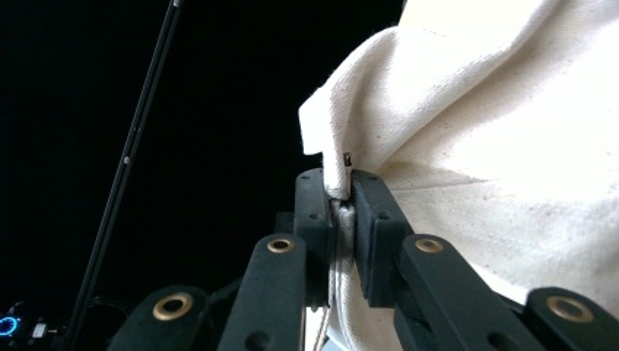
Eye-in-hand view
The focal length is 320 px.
The distance separating the cap located at column 495, row 146 and point column 383, row 217 is roughly 11.3 cm.
In this photo, of point column 130, row 130 and point column 505, row 243, the one closer to the camera is point column 505, row 243.
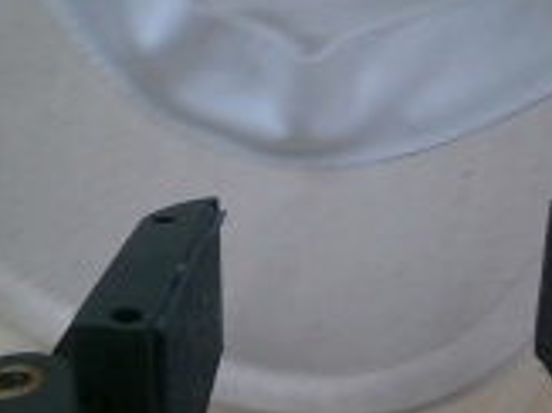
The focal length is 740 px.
The distance separating point column 171, row 340 and point column 25, row 397 is roughly 1.6 cm.
